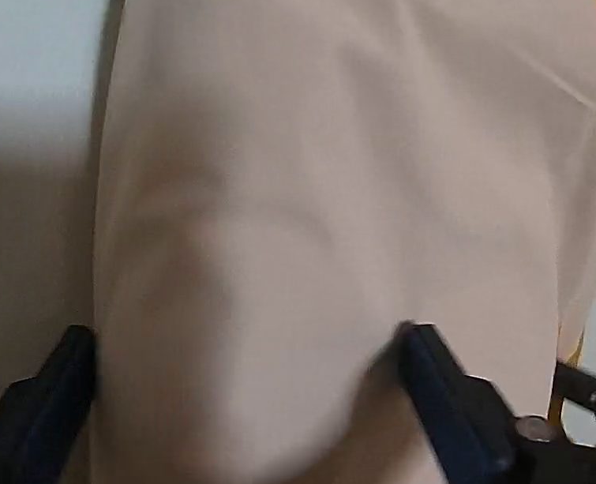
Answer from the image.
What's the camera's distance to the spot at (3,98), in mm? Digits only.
93
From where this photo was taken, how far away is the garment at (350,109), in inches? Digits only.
4
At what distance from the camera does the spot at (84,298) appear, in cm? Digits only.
11
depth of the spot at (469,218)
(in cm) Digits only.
13
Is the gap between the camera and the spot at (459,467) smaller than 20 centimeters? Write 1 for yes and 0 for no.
1
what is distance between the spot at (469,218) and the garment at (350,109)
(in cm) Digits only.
5
